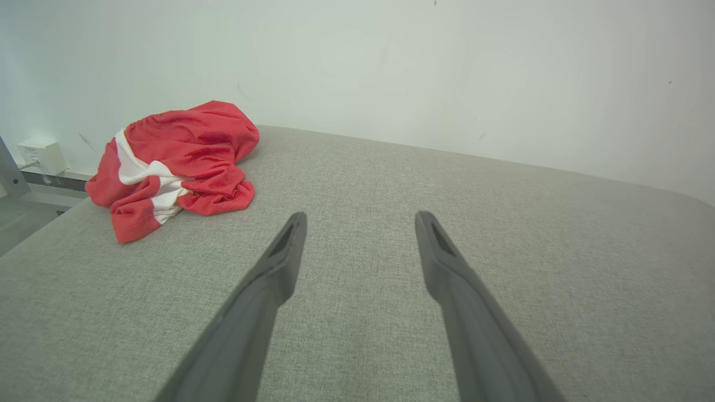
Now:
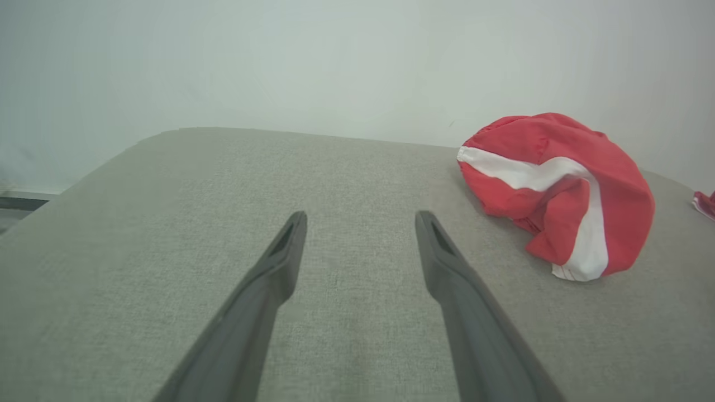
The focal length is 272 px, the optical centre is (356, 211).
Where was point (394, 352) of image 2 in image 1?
[431, 337]
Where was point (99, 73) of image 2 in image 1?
[155, 69]
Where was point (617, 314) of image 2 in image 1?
[646, 324]
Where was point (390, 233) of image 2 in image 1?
hidden
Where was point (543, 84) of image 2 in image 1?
[580, 100]
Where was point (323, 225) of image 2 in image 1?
[365, 219]
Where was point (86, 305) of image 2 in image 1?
[156, 271]
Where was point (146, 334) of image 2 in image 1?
[209, 300]
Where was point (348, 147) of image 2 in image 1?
[384, 150]
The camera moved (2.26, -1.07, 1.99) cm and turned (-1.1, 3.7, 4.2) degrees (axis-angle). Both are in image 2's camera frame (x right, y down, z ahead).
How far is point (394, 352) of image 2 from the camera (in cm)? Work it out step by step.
In image 1: (431, 337)
Lens distortion: small
Without the rotation = (431, 337) rotated by (1.1, -3.7, -4.2) degrees = (420, 324)
Disparity in y = 324 - 352 = -28 px
Pixels from centre = 324 - 211 = 113 px
Depth = (focal length · move down - pixels from centre · move ahead) / disparity = (272 · (-1.07) - 113 · 1.99) / (-28) = (-291.04 - 224.87) / (-28) = -515.91 / (-28) = 18.4 cm
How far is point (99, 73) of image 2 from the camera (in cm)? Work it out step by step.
In image 1: (155, 69)
Lens distortion: too large to triangulate
Estimated depth ≈ 53.8 cm
